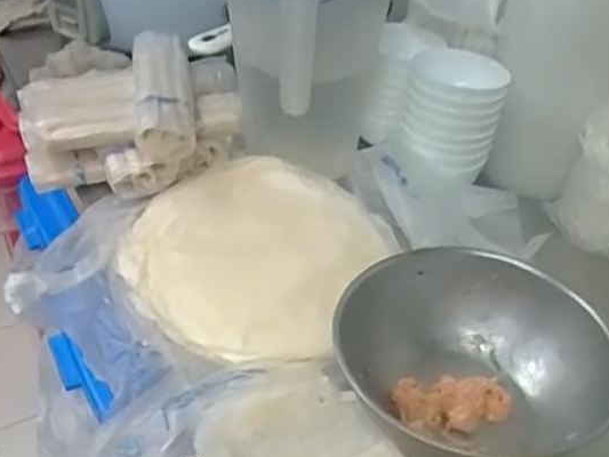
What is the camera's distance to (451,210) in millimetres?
815

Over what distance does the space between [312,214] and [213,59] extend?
10.06 inches

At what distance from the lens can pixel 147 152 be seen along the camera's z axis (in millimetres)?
770

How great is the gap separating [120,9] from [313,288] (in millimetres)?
597

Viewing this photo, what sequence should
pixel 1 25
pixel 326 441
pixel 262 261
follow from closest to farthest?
1. pixel 326 441
2. pixel 262 261
3. pixel 1 25

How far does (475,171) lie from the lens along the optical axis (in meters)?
0.837

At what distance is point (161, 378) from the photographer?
0.613 metres

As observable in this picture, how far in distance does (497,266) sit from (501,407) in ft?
0.409

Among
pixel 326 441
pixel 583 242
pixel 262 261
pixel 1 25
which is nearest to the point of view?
pixel 326 441

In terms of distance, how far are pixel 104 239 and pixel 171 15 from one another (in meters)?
0.470

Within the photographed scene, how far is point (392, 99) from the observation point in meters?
0.864

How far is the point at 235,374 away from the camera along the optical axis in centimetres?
61.4

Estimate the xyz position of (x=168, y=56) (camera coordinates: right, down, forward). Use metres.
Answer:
(-0.166, -0.209, 0.887)

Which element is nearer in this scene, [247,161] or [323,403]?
[323,403]

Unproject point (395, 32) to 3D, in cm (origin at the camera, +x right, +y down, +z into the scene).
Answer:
(11.6, -24.9, 93.1)

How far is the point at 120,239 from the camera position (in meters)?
0.736

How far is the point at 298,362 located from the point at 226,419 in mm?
88

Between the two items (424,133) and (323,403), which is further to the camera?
(424,133)

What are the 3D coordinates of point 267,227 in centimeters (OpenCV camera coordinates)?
(-3.9, 0.0, 76.1)

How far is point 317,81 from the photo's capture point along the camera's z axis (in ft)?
2.457

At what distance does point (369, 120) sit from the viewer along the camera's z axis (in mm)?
870

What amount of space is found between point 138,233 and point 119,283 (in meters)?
0.061
